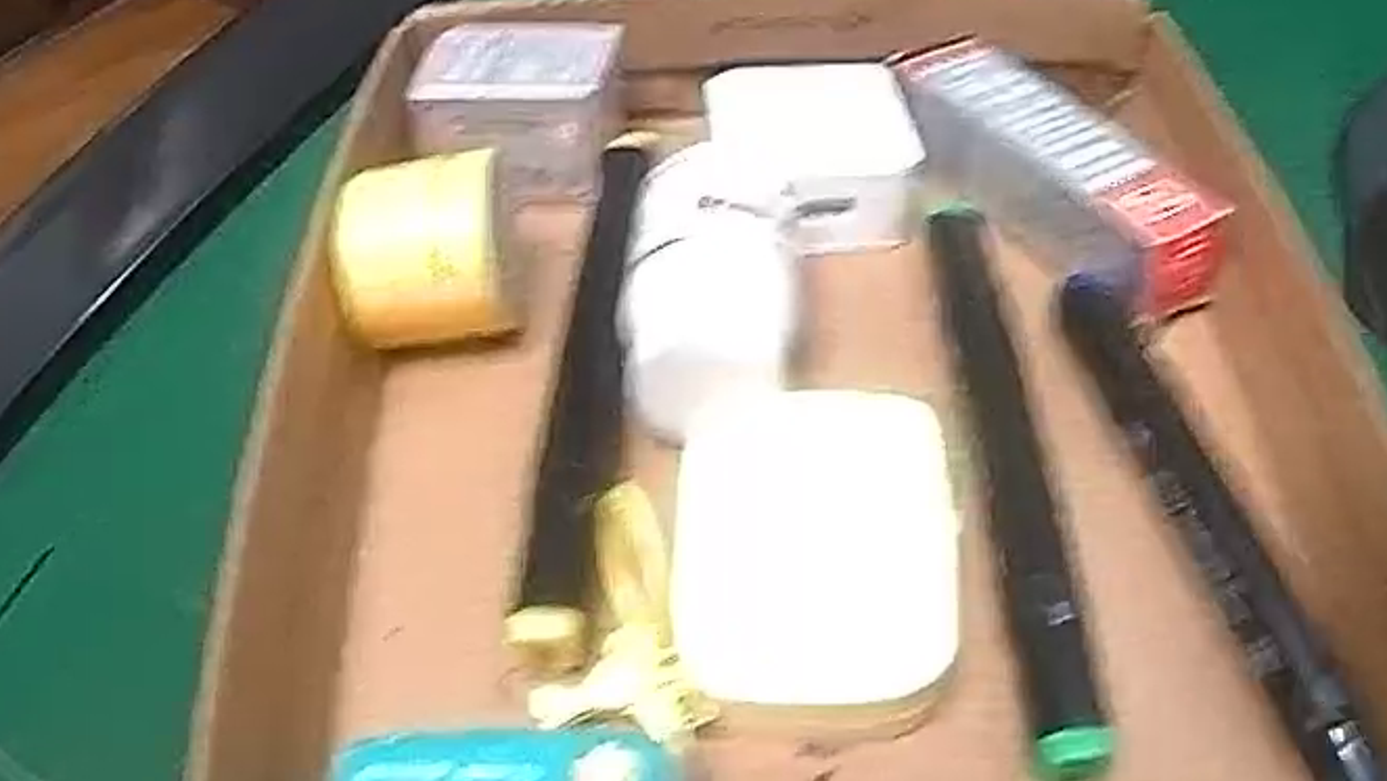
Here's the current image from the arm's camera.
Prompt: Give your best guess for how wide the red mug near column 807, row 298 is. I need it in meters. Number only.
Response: Red mug not found

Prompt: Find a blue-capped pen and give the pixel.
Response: column 1233, row 553

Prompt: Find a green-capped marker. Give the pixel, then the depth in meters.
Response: column 1011, row 491, 0.24 meters

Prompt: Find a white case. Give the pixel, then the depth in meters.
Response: column 819, row 570, 0.22 meters

